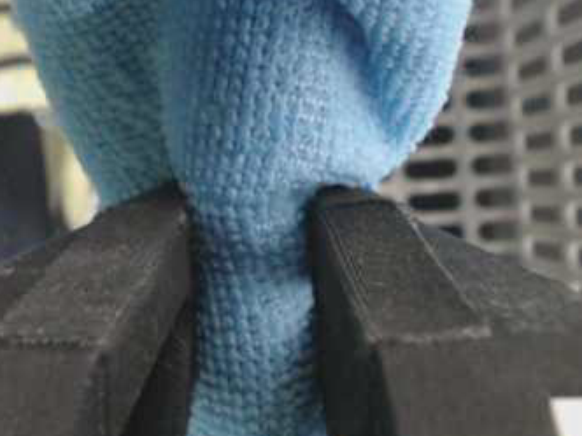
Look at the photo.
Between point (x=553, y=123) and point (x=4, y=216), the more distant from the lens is point (x=553, y=123).
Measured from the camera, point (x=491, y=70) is 46.7 cm away.
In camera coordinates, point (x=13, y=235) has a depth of 36.4 cm.
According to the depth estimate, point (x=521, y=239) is 45.1 cm from the camera.
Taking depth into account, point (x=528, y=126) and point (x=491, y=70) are 3.9 cm apart.
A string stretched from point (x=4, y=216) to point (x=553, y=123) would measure 20.3 cm.
